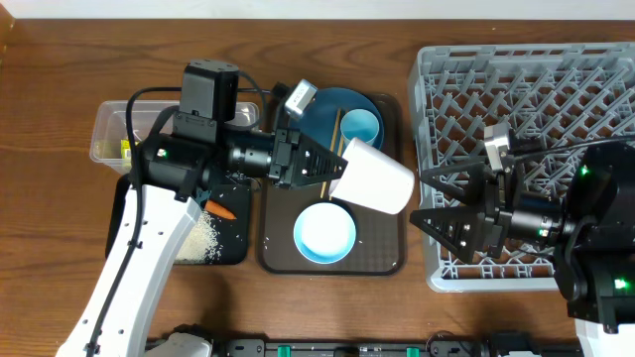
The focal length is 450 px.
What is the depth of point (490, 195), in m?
0.49
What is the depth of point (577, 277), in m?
0.44
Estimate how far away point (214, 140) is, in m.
0.50
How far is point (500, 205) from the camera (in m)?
0.47
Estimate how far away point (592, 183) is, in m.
0.44
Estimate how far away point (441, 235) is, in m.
0.50
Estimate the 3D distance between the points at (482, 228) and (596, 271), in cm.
10.7
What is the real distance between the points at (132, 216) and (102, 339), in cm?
11.2
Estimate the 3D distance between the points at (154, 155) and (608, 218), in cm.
44.7
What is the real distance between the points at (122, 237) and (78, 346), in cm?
9.9
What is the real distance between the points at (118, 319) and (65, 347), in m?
0.05
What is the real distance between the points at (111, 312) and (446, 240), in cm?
34.0
